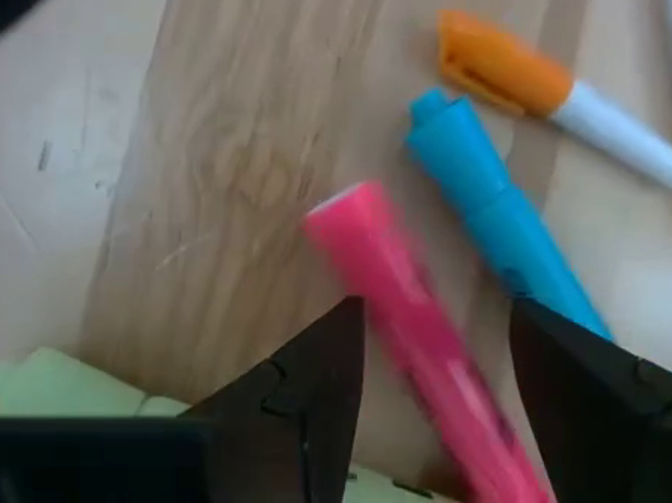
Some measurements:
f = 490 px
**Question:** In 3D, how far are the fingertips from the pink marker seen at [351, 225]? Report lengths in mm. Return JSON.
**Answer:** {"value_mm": 30}

